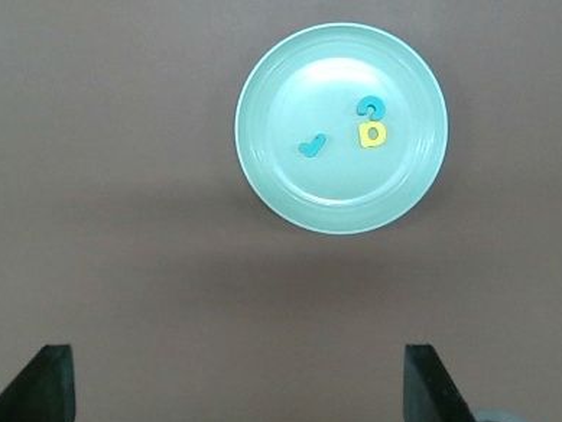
What distance along the pointing axis separates the jaws from the green plate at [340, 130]? Give it in cm. Leave out the unit.
38.1
From the jaws, how far left or right is the green plate? Give it in cm. Leave out the unit. Positive means right.
7.1
If I want the jaws centered on the green plate vertically in the wrist view, how far up or down do I go? Give it in cm. Leave out the unit. Count down as positive.
-4.3
